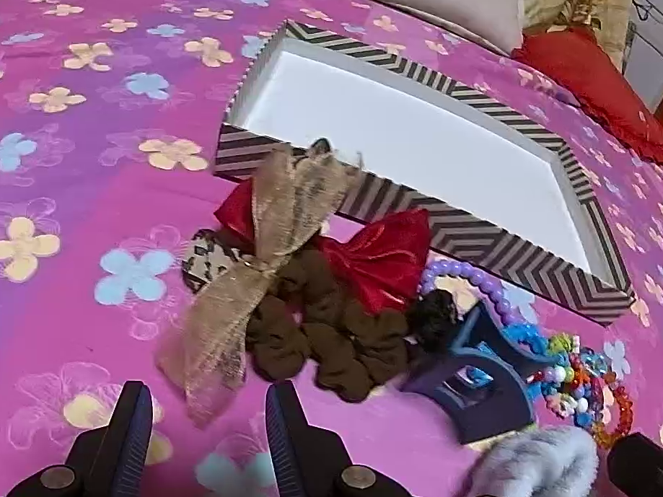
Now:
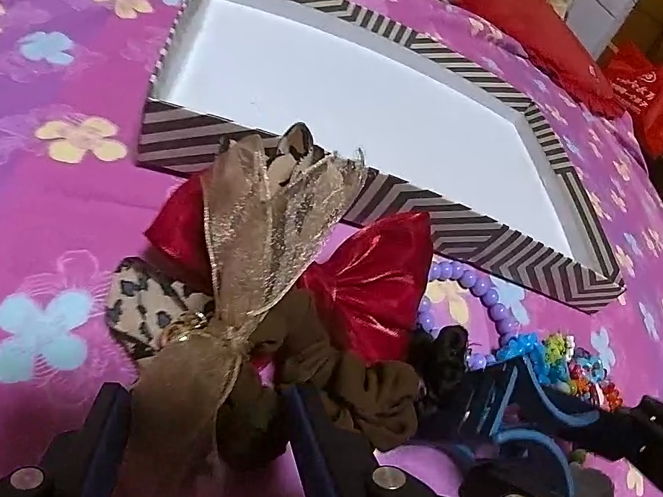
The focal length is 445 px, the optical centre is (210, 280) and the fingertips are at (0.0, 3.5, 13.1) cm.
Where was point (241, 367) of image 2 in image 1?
[269, 290]
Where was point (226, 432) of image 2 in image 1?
[254, 336]
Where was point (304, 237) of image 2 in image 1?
[315, 205]
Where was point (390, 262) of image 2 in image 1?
[394, 243]
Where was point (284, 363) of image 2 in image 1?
[305, 307]
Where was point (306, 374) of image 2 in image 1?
[320, 313]
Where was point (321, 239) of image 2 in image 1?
[329, 209]
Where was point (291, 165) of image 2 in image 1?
[310, 162]
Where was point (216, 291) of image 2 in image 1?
[257, 242]
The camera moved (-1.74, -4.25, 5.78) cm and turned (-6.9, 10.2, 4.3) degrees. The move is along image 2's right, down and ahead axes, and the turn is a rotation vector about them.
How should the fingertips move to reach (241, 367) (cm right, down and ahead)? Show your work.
Match in image 1: (269, 290)
Lens distortion: small
Corrected for the turn = (269, 290) rotated by (6.9, -10.2, -4.3) degrees = (188, 235)
Parallax in y = 235 - 367 = -132 px
Pixels from centre = 235 - 280 = -45 px
Depth = (focal length × move down - pixels from centre × move ahead) / parallax = (445 × (-4.25) - (-45) × 5.78) / (-132) = (-1891.25 - (-260.1)) / (-132) = -1631.15 / (-132) = 12.4 cm
Right of the camera = (x - centre x) × depth / focal length = (241 - 210) × 12.4 / 445 = 0.9 cm
Down from the camera = (y - centre y) × depth / focal length = (367 - 280) × 12.4 / 445 = 2.4 cm
Offset = (right, down, depth) - fingertips = (0.9, 2.4, 12.4) - (0.0, 3.5, 13.1) = (0.9, -1.1, -0.7) cm
If I closed now, would that point be between the fingertips? maybe
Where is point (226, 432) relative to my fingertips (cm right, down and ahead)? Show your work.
Match in image 1: (254, 336)
Lens distortion: small
Corrected for the turn = (254, 336) rotated by (6.9, -10.2, -4.3) degrees = (177, 282)
Parallax in y = 282 - 432 = -150 px
Pixels from centre = 282 - 280 = 2 px
Depth = (focal length × move down - pixels from centre × move ahead) / parallax = (445 × (-4.25) - 2 × 5.78) / (-150) = (-1891.25 - 11.56) / (-150) = -1902.81 / (-150) = 12.7 cm
Right of the camera ≈ 0.5 cm
Down from the camera ≈ 4.5 cm
Offset = (right, down, depth) - fingertips = (0.5, 4.5, 12.7) - (0.0, 3.5, 13.1) = (0.5, 1.0, -0.4) cm
If I closed now, would that point be between the fingertips? yes
